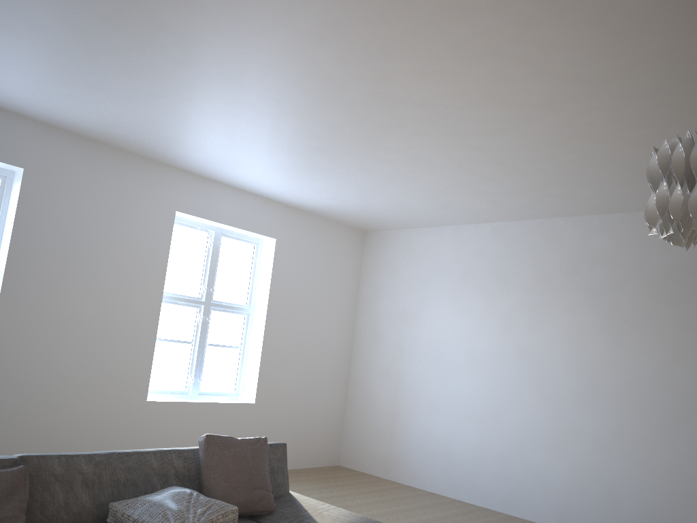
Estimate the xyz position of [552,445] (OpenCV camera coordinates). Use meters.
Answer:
(1.82, 1.55, 5.39)

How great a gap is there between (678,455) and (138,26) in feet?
15.8

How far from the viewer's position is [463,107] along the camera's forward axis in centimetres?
354

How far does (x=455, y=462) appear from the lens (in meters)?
6.02

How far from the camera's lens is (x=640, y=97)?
125 inches

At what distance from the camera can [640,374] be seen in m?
5.00

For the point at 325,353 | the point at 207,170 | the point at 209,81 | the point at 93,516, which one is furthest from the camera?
the point at 325,353

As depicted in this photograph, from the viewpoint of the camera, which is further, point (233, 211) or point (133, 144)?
point (233, 211)

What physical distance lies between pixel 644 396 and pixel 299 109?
360 centimetres

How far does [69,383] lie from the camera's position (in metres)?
4.80

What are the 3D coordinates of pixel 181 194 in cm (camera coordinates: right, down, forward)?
(-154, -70, 555)

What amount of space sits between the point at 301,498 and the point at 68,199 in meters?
3.08

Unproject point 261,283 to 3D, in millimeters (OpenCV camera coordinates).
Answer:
(-929, 134, 6412)

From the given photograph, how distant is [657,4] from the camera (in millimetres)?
2385

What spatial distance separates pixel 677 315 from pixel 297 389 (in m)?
3.75

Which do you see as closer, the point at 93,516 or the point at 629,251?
the point at 93,516

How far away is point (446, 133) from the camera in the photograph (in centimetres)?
396

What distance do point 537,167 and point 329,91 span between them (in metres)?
1.75

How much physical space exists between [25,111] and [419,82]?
301cm

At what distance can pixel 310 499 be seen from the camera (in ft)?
10.8

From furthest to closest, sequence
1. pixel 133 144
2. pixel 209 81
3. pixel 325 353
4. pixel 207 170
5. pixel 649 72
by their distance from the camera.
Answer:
pixel 325 353 > pixel 207 170 > pixel 133 144 > pixel 209 81 > pixel 649 72

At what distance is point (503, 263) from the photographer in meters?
6.05

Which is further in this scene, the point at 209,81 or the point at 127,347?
the point at 127,347
